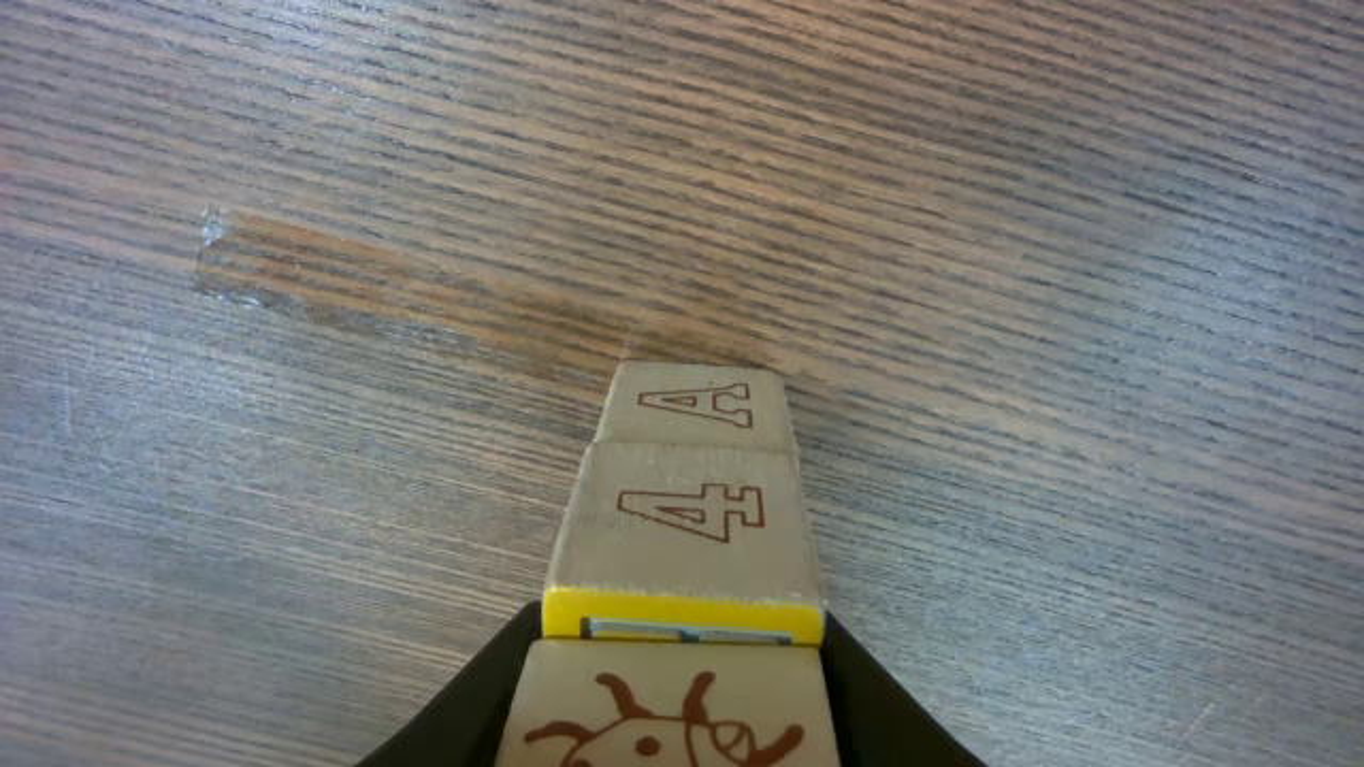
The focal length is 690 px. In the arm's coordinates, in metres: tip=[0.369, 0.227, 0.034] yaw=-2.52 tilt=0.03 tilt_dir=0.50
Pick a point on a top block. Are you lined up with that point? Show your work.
Top block: pixel (704, 405)
Where the gripper would land: (682, 466)
Gap right in the image ≈ 0.004 m
Gap up in the image ≈ 0.022 m
Image right, in the arm's axes = (cos(yaw), sin(yaw)) = (cos(-2.52), sin(-2.52)) = (-0.813, -0.582)
Image up, in the arm's axes = (-sin(yaw), cos(yaw)) = (0.582, -0.813)
Move = gap right × image right + gap up × image up = 0.004 × (-0.813, -0.582) + 0.022 × (0.582, -0.813) = (0.010, -0.020) m
Goal = tip + move = (0.369, 0.227) + (0.010, -0.020) = (0.379, 0.207) m
Distance to move = √(0.010² + (-0.020)²) = 0.022 m
Lined up (within 0.02 m)? 0.022 ≥ 0.02, so no
